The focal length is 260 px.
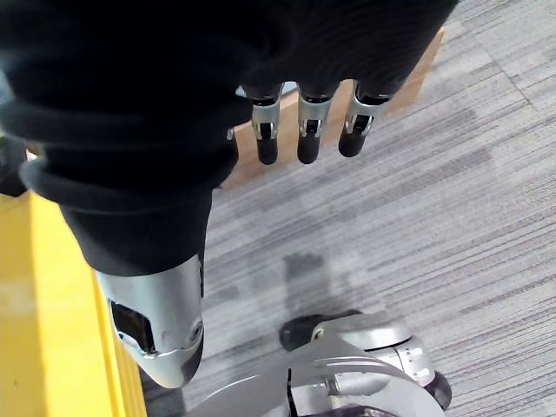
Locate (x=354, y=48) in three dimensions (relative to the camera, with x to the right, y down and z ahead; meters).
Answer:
(0.021, -0.042, 0.065)

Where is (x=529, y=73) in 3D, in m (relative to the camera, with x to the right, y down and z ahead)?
(0.571, -0.318, 0.566)

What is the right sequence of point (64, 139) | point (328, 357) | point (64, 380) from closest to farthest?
point (64, 139)
point (328, 357)
point (64, 380)

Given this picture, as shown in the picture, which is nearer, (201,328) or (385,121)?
(201,328)

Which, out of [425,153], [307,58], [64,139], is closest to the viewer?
[64,139]

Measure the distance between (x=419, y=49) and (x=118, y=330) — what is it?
0.350 feet

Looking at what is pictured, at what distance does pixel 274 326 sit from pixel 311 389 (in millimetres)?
410

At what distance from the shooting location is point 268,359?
56.4 cm

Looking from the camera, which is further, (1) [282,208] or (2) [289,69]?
(1) [282,208]

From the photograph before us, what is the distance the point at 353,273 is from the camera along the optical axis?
563 mm

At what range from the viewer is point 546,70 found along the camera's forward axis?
21.98 inches

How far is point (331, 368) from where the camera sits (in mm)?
205

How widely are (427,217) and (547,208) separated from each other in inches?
8.46

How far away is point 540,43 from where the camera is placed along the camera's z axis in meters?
0.57

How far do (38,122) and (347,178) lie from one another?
61.8 cm

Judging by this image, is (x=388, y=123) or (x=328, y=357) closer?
(x=328, y=357)

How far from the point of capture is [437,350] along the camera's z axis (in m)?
0.50

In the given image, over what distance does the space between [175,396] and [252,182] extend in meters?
0.53

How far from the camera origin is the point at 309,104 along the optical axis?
0.496 ft

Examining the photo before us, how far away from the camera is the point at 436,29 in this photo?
69mm

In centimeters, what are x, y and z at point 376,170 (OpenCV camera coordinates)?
(24.3, -10.8, 60.2)

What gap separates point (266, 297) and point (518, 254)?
19.88 inches

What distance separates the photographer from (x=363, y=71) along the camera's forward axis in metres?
0.07
